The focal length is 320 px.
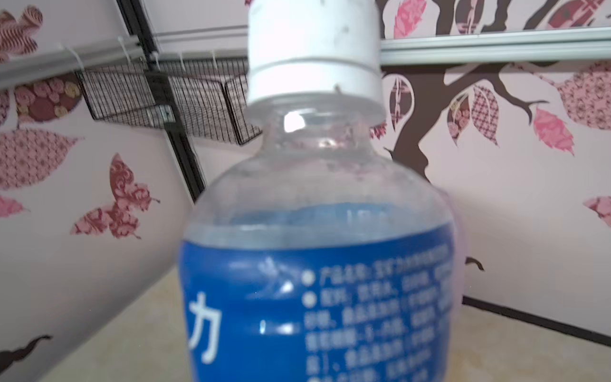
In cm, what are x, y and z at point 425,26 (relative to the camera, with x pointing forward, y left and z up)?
(44.6, -16.9, 21.3)

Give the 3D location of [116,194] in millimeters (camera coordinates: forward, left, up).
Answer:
(738, 404, -10)

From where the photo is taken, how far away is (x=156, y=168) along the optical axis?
31.69 inches

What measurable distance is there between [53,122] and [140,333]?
395 millimetres

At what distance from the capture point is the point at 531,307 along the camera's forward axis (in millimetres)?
531

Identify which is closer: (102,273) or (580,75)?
(580,75)

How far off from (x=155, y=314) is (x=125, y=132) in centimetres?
36.6

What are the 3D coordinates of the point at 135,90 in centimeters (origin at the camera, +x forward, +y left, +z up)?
(67.4, 32.7, 18.0)

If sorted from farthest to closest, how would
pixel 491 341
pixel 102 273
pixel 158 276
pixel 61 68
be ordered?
pixel 158 276 → pixel 102 273 → pixel 61 68 → pixel 491 341

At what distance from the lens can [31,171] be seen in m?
0.61

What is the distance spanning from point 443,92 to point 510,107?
9.5 centimetres

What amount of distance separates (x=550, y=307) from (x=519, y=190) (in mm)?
218

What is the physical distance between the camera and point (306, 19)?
0.218 feet

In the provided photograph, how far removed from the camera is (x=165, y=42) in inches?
27.90

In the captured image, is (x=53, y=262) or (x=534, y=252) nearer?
(x=534, y=252)

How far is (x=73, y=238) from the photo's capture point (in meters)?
0.68

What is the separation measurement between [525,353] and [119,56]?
2.902 feet

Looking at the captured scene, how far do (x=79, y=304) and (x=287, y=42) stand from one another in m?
0.82

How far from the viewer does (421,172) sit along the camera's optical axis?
1.821 ft

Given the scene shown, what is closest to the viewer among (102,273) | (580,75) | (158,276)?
(580,75)

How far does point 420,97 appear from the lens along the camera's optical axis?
0.50 meters

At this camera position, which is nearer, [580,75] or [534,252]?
[580,75]

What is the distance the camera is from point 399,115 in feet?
1.73
